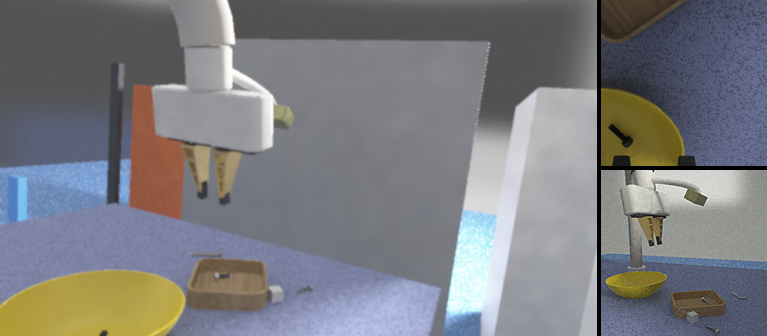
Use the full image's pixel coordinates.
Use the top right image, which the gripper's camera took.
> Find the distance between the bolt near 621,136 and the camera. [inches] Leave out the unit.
12.5
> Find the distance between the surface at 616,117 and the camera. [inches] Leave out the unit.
12.4
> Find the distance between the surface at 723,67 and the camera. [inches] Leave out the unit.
11.7
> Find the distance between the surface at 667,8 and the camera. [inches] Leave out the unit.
9.1
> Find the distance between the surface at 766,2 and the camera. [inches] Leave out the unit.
10.4
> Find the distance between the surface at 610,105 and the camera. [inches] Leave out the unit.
12.0
